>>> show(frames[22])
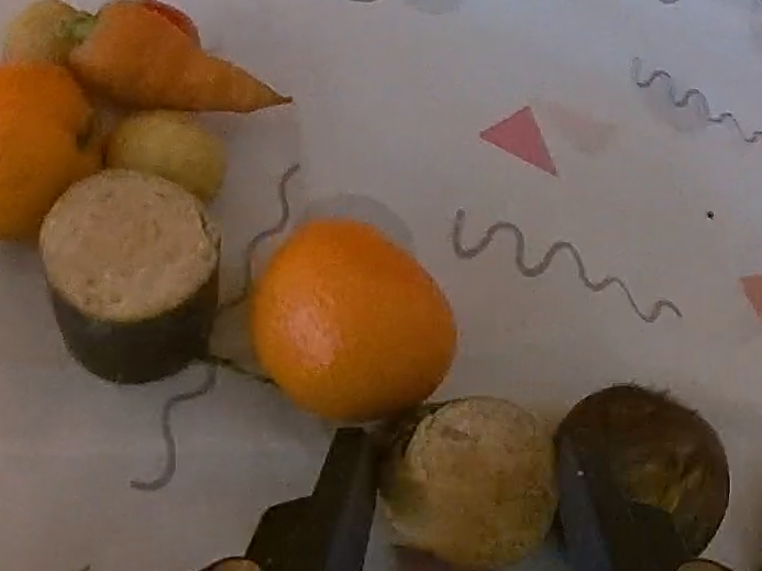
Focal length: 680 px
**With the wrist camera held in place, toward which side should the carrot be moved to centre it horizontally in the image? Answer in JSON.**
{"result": "right"}

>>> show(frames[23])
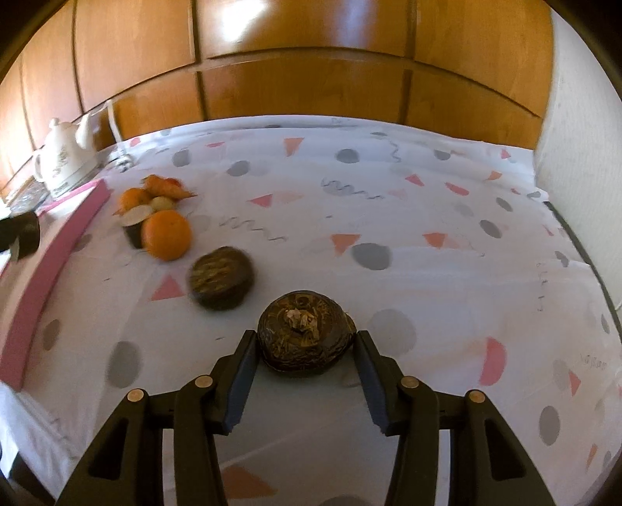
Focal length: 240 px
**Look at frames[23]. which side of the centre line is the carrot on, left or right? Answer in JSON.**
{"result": "left"}

